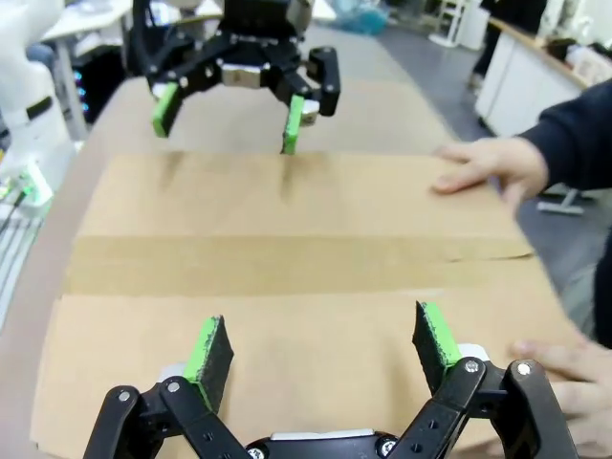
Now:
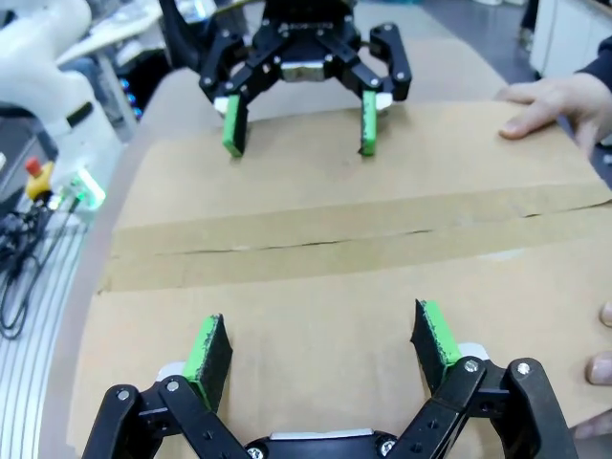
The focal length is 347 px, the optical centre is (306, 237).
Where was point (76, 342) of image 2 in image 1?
[23, 341]
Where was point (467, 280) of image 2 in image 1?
[389, 317]
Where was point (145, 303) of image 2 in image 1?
[111, 314]
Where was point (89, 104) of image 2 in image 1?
[49, 99]
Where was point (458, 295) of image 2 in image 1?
[381, 328]
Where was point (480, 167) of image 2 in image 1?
[410, 220]
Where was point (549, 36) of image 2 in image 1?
[498, 85]
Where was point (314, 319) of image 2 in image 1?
[261, 340]
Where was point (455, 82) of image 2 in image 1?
[398, 128]
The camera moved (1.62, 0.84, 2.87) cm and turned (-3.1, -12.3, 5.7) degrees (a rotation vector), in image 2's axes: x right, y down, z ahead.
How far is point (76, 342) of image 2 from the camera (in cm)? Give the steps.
In image 1: (23, 341)
Lens distortion: too large to triangulate
Estimated depth ≈ 27.2 cm
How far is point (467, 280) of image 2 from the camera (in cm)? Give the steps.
In image 1: (389, 317)
Lens distortion: too large to triangulate
Estimated depth ≈ 14.8 cm
